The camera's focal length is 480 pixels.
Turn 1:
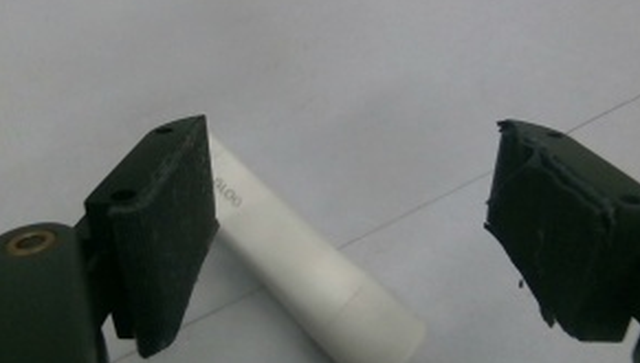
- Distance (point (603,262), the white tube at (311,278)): 7.1 centimeters
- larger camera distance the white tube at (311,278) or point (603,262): the white tube at (311,278)
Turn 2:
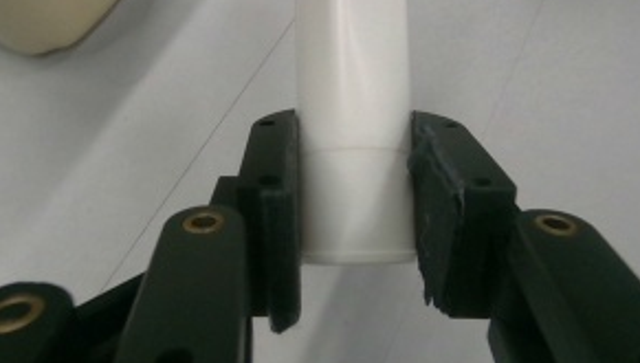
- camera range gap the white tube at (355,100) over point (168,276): 3.1 centimeters
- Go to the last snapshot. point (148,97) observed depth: 18.9 centimeters
